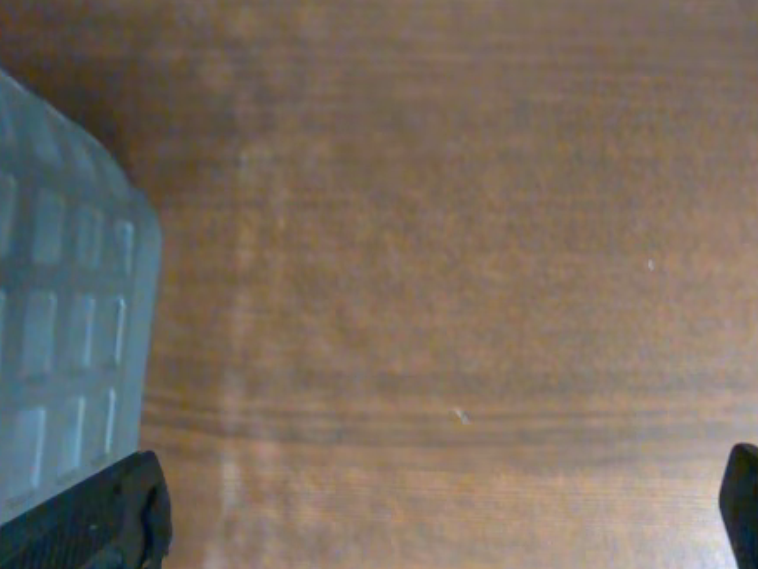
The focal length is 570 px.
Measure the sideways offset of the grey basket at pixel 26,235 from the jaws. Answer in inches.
left: 5.0

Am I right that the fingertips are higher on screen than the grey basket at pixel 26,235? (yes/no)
no

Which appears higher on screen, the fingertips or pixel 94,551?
the fingertips

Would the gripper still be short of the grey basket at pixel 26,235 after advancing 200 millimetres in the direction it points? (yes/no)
no

